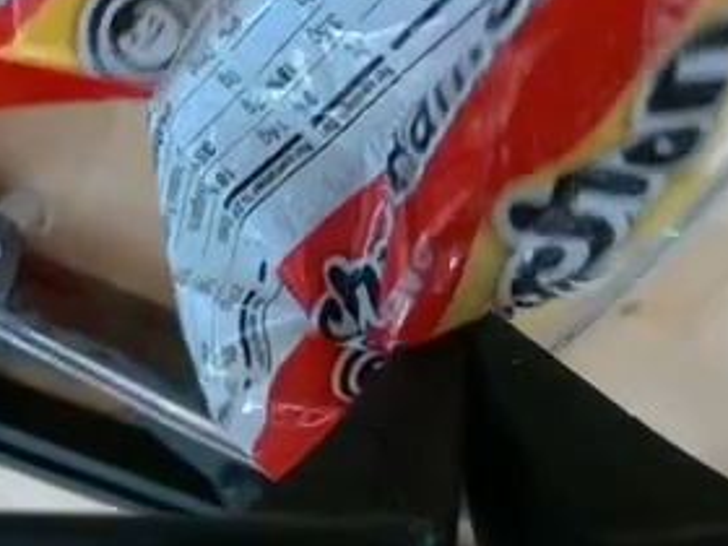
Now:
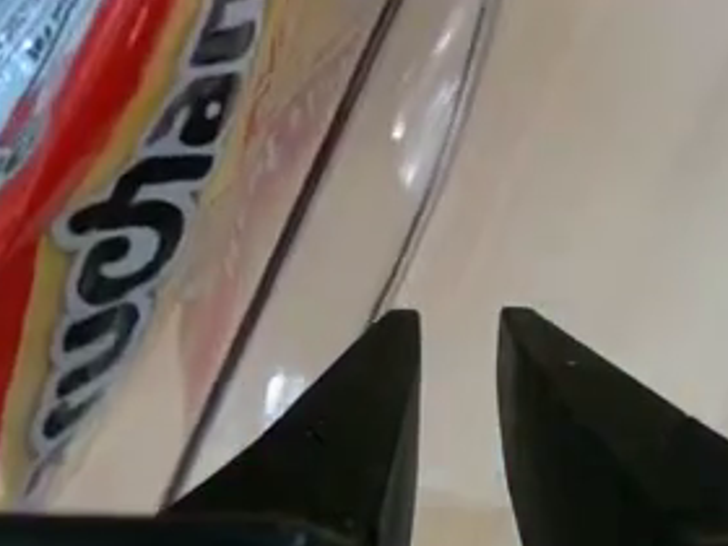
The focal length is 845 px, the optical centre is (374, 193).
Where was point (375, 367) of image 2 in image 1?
on the gripper
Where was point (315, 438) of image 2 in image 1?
on the gripper
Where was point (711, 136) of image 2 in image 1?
out of view
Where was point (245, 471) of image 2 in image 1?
on the gripper
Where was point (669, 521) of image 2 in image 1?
on the gripper
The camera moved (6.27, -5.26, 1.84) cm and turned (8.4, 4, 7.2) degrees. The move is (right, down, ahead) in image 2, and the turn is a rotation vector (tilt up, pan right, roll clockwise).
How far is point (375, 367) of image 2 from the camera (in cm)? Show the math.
Match in image 1: it moves with the camera, so can't triangulate
Depth ≈ 8.6 cm
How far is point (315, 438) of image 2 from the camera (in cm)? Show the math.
Match in image 1: it moves with the camera, so can't triangulate
Depth ≈ 6.9 cm
